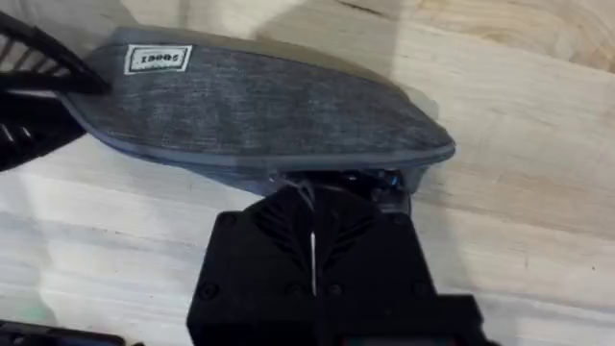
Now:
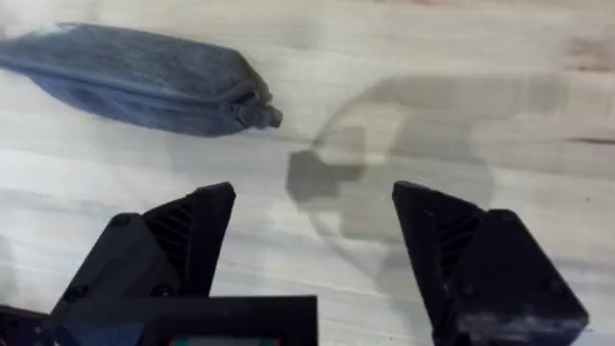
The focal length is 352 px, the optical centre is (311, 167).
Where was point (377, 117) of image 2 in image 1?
[550, 192]
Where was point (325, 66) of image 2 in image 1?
[517, 134]
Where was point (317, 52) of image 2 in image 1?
[516, 117]
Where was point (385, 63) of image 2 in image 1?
[587, 140]
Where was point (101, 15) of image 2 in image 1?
[213, 16]
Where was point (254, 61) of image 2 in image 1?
[432, 116]
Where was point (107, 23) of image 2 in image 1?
[222, 30]
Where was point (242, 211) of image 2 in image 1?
hidden
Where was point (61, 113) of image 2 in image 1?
hidden
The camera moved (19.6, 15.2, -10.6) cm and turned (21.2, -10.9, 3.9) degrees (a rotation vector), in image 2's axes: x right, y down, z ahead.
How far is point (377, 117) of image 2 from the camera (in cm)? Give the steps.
In image 1: (550, 192)
Lens distortion: small
Corrected for the turn = (550, 192) rotated by (-21.2, 10.9, -3.9) degrees = (705, 327)
Parallax in x = 705 - 377 = 328 px
Pixels from centre = 705 - 311 = 394 px
Depth = (focal length * move right - pixels from centre * move ahead) / parallax = (352 * 19.6 - 394 * (-10.6)) / 328 = (6899.2 - (-4176.4)) / 328 = 11075.6 / 328 = 33.8 cm
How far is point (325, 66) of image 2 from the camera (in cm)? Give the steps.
In image 1: (517, 134)
Lens distortion: small
Corrected for the turn = (517, 134) rotated by (-21.2, 10.9, -3.9) degrees = (630, 253)
Parallax in x = 630 - 325 = 305 px
Pixels from centre = 630 - 311 = 319 px
Depth = (focal length * move right - pixels from centre * move ahead) / parallax = (352 * 19.6 - 319 * (-10.6)) / 305 = (6899.2 - (-3381.4)) / 305 = 10280.6 / 305 = 33.7 cm
